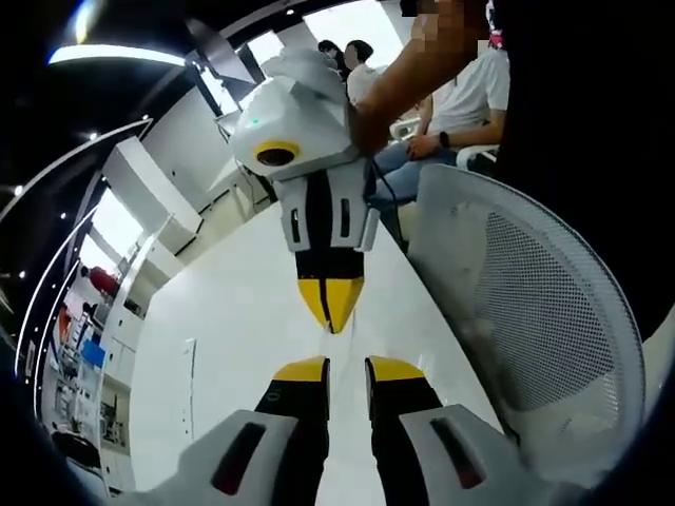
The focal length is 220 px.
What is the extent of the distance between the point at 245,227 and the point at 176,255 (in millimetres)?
4062

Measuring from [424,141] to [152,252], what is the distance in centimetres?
344.8

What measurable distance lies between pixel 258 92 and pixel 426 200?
0.878ft

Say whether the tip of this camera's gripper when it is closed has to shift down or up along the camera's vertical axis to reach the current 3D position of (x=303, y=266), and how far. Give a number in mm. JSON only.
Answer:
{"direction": "up", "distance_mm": 40}

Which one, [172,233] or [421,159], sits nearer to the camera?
[421,159]

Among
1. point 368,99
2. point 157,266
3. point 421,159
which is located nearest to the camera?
point 368,99

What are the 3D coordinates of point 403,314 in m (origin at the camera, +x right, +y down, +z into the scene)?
(0.090, 0.092, 0.321)

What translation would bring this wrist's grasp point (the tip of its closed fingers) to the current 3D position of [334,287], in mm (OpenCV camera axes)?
(-4, -25, 44)

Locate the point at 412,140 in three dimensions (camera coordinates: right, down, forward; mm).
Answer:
(280, -457, 793)

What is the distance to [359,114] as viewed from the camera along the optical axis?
177 millimetres

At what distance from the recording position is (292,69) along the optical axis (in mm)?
98

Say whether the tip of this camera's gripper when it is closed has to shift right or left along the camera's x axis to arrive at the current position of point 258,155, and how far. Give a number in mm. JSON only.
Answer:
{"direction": "left", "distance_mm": 49}

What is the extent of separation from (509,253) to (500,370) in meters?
0.160

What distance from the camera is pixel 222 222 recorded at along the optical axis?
10.906ft

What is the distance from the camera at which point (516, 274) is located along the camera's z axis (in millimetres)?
200

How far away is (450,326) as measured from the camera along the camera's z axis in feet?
1.012

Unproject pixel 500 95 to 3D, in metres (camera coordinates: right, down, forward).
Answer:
(0.548, -0.553, 0.482)

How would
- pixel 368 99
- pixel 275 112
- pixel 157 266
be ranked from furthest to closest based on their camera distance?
1. pixel 157 266
2. pixel 368 99
3. pixel 275 112

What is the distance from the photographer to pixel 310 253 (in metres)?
0.175

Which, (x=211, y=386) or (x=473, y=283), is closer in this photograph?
(x=473, y=283)

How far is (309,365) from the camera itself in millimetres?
96

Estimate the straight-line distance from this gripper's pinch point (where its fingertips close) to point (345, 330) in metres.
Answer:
0.233

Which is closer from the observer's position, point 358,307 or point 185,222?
point 358,307

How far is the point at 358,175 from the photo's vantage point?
149 mm

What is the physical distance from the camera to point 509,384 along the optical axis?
193mm

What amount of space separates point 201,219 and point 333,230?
16.056ft

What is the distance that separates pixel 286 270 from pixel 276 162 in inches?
15.73
